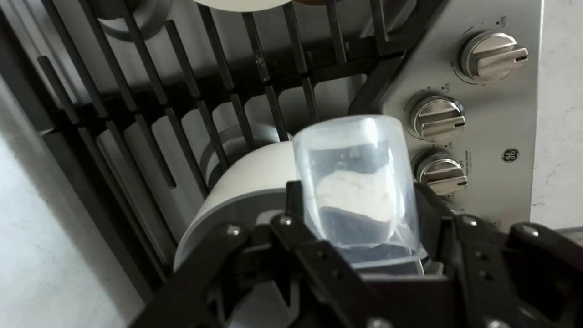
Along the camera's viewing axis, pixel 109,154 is 15 inches out.
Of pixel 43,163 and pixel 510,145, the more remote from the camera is pixel 43,163.
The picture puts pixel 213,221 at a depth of 10 inches.
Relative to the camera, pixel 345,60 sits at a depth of 11 inches.
